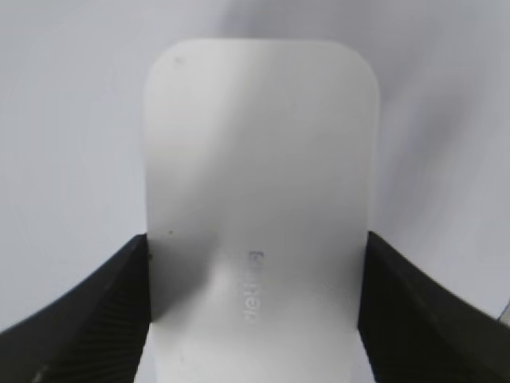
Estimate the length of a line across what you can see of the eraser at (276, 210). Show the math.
True span ≈ 6.1 cm
Edge pixels: (147, 210), (368, 210)
Span in pixels = 368 − 147 = 221 px
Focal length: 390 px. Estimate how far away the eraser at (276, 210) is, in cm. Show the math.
Distance = focal length × true span / span in pixels = 390 × 6.1 / 221 = 10.8 cm
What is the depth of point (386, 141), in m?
0.193
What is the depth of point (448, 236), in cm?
20.6
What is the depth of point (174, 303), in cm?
11.4
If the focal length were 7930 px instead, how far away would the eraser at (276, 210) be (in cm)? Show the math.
Distance = focal length × true span / span in pixels = 7930 × 6.1 / 221 = 218.9 cm
